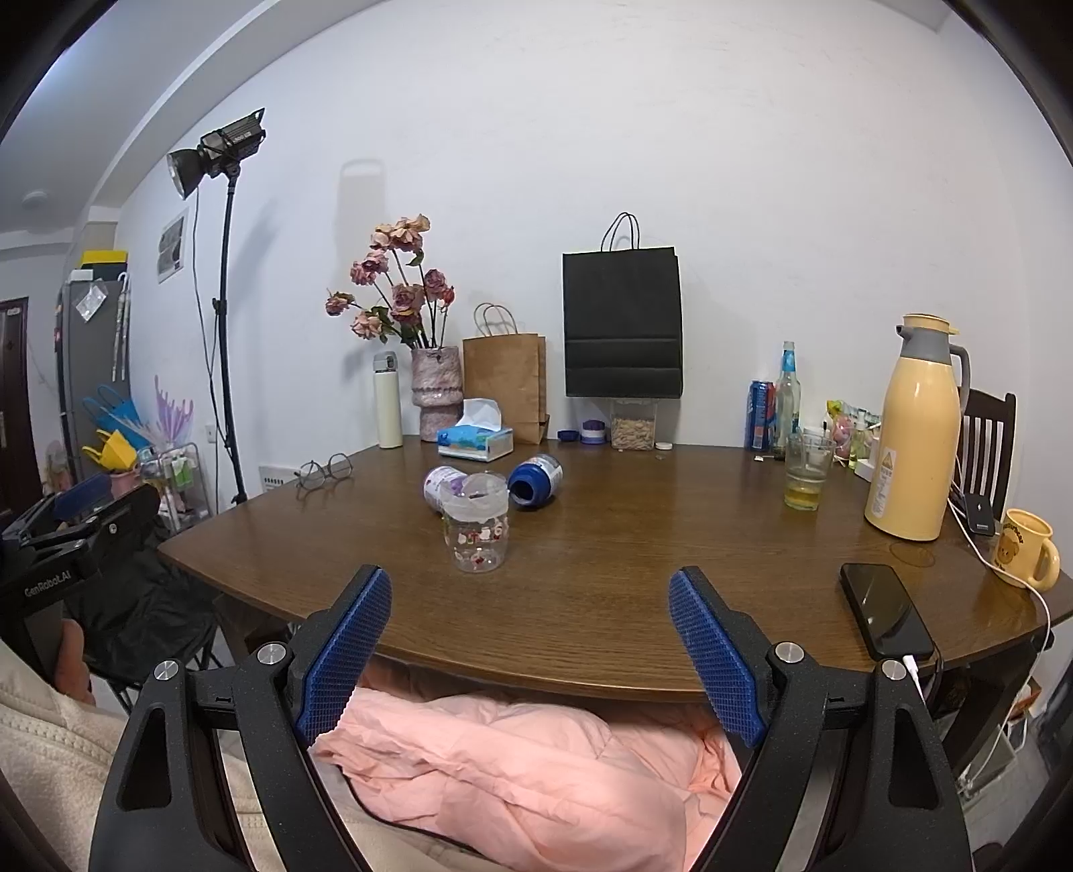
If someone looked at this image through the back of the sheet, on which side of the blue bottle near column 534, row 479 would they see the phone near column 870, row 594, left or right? left
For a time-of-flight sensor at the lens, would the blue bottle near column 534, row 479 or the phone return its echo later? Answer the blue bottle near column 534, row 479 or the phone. the blue bottle
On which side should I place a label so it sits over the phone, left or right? right
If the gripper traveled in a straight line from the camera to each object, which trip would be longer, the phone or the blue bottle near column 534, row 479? the blue bottle
